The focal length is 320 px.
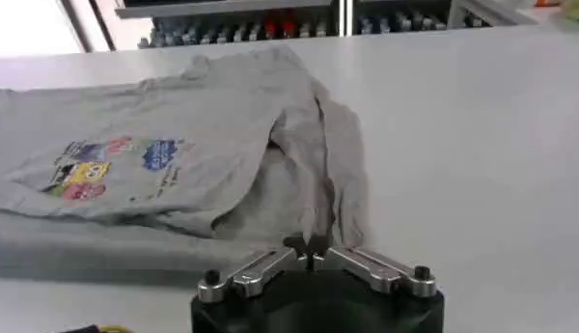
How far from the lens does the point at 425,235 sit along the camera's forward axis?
24.2cm

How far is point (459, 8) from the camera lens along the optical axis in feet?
3.453

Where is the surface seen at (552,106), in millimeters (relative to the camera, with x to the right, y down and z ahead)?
(315, -72, 372)

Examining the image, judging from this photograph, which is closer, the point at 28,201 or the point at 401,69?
the point at 28,201

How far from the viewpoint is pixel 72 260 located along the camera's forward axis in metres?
0.254

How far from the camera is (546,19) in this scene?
0.622m

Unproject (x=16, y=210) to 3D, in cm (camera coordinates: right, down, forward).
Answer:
(-25.3, 4.1, 30.0)

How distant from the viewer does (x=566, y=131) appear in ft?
1.084

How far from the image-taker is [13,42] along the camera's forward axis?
218.3cm

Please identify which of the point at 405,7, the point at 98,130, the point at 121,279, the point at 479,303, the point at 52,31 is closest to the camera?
the point at 479,303

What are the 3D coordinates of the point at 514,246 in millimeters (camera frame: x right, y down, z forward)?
(166, 59, 228)

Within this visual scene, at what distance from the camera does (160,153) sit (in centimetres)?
35.9

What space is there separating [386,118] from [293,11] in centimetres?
123.9

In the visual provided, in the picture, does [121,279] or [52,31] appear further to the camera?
[52,31]

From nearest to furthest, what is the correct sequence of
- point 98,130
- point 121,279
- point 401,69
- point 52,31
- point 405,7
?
point 121,279 → point 98,130 → point 401,69 → point 405,7 → point 52,31

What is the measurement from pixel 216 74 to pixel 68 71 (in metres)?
0.315

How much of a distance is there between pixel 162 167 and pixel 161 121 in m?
0.106

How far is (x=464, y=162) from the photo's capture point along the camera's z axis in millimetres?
305

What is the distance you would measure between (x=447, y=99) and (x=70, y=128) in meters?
0.487

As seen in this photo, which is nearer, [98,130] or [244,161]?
[244,161]

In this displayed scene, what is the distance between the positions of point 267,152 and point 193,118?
13.3 centimetres

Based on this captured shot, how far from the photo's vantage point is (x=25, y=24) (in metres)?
2.098

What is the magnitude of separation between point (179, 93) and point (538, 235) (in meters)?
0.452
